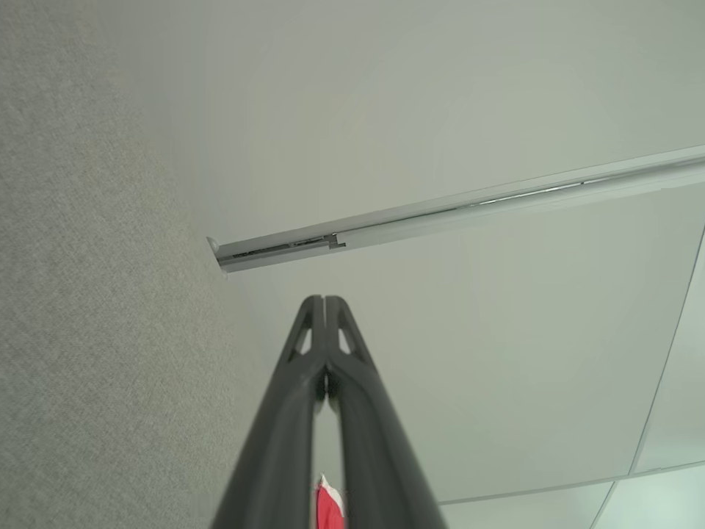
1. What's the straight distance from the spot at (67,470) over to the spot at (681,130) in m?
0.976 metres
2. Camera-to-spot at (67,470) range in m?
0.154 metres
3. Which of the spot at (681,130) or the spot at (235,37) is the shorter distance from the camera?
The spot at (235,37)
